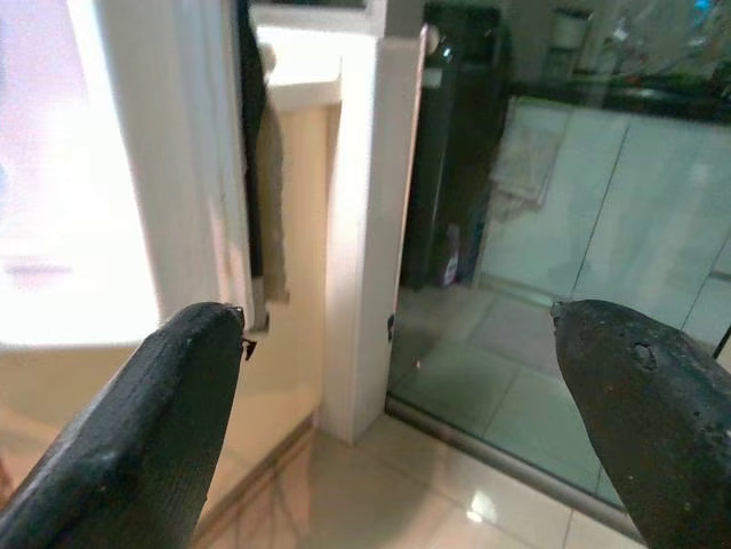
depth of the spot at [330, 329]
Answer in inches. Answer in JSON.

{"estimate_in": 34.9}

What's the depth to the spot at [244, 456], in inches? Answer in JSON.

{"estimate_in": 32.5}

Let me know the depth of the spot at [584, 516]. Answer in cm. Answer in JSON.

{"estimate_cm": 89.3}

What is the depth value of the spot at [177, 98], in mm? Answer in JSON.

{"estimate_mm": 231}

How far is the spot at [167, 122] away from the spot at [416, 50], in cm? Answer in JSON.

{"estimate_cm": 63.6}

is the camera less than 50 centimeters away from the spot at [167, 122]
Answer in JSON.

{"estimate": true}

